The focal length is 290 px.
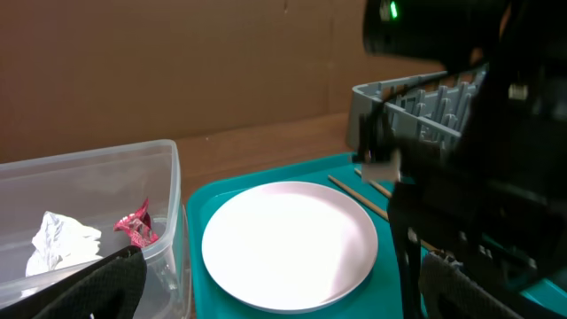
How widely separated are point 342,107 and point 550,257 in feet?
1.883

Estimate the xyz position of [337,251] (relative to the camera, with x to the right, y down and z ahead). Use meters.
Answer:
(0.056, 0.096, 0.304)

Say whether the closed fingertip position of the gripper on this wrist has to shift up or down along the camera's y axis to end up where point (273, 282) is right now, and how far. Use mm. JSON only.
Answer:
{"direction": "down", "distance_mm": 83}

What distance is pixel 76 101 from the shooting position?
506mm

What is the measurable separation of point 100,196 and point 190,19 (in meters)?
0.335

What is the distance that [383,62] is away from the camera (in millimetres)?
652

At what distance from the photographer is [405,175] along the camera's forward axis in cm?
15.8

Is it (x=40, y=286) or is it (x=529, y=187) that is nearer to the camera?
(x=529, y=187)

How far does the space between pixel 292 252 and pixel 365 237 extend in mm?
80

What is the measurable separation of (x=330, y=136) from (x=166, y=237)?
0.420m

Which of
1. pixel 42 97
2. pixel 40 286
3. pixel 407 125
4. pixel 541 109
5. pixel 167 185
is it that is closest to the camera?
pixel 541 109

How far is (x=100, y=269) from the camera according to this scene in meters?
0.074

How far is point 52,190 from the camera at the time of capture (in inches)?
12.70

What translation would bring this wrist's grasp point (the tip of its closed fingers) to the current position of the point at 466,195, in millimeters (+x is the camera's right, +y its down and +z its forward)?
(85, -18, 37)

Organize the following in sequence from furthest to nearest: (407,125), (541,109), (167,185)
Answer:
1. (407,125)
2. (167,185)
3. (541,109)

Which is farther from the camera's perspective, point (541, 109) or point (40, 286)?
point (40, 286)

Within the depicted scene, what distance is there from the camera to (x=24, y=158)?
527mm

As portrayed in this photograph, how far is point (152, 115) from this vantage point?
556mm

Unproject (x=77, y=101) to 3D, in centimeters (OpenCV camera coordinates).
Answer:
(-36.8, -10.5, 50.7)

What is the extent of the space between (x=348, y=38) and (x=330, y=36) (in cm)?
4.2

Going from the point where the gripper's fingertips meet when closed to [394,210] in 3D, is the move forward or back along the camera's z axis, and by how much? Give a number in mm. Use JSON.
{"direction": "forward", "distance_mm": 67}

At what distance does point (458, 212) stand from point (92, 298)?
0.145 metres

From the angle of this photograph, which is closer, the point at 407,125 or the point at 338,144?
the point at 407,125

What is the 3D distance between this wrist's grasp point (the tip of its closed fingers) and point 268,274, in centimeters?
20.5

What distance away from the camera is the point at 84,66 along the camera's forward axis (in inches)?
19.13

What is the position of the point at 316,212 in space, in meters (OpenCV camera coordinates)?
(0.040, 0.064, 0.358)

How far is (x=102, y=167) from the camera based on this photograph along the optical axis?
32.7cm
